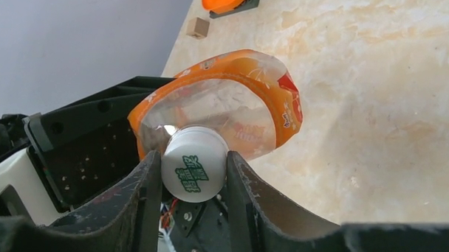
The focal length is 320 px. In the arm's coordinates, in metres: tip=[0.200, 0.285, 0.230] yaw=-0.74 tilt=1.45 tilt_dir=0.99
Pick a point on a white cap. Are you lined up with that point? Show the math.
White cap: pixel (194, 156)
Where the gripper would land, going straight down: (408, 212)
Offset right in the picture ≈ 0.011 m (measured parallel to the ground, though from here the point appears left of the landing spot)
Offset up in the picture ≈ -0.005 m (measured parallel to the ground, though from here the point appears above the landing spot)
Picture right, in the arm's axes = (cos(yaw), sin(yaw)) = (cos(-0.74), sin(-0.74)) = (0.738, -0.674)
Picture up, in the arm's axes = (-sin(yaw), cos(yaw)) = (0.674, 0.738)
Move = offset right * picture right + offset up * picture up = 0.011 * (0.738, -0.674) + (-0.005) * (0.674, 0.738) = (0.005, -0.011) m
New position = tip + move = (0.200, 0.285) + (0.005, -0.011) = (0.205, 0.274) m
Length of the move = sqrt(0.005^2 + (-0.011)^2) = 0.012 m
Lined up (within 0.02 m)? 0.012 < 0.02, so yes
